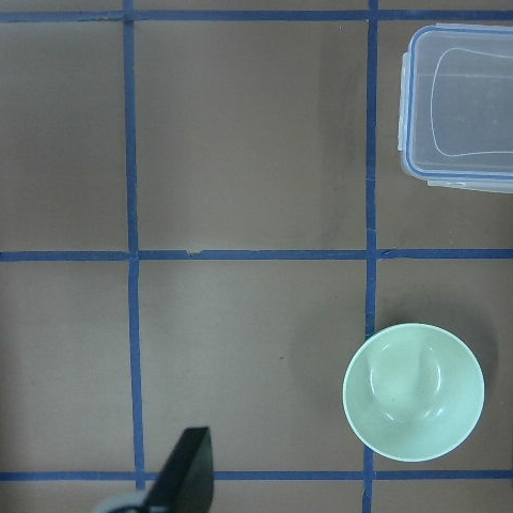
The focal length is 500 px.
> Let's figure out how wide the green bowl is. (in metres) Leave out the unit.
0.134
